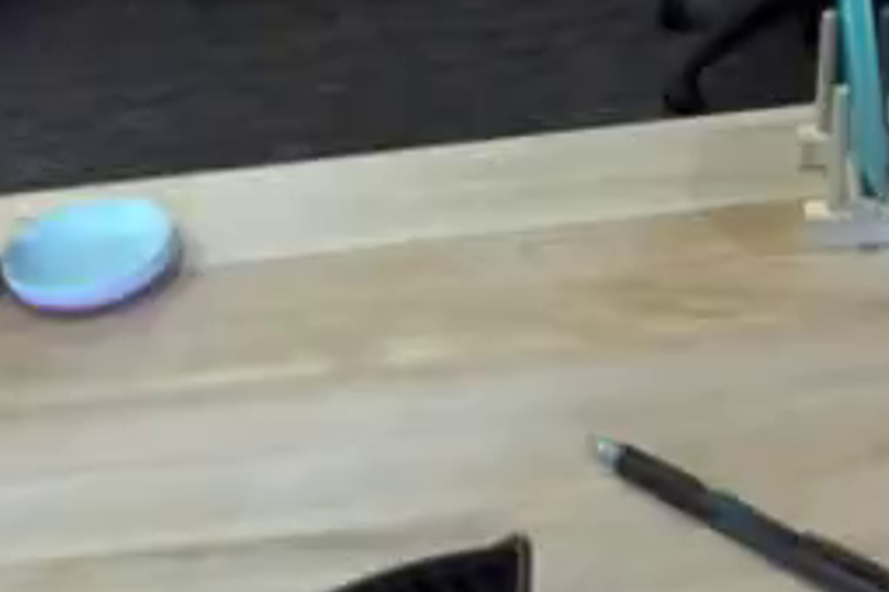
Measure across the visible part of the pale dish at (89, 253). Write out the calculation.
Actual size ≈ 8.9 cm
Edges: (1, 261), (183, 251)
Size in the image = √((183 - 1)² + (261 - 251)²) = 182 px
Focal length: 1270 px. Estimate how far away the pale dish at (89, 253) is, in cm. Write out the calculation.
Depth = focal length · actual size / size in the image = 1270 · 8.9 / 182 = 62.1 cm
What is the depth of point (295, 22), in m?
2.953
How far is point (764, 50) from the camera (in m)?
2.557
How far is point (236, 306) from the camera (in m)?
0.573
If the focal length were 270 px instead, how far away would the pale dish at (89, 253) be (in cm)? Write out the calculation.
Depth = focal length · actual size / size in the image = 270 · 8.9 / 182 = 13.2 cm
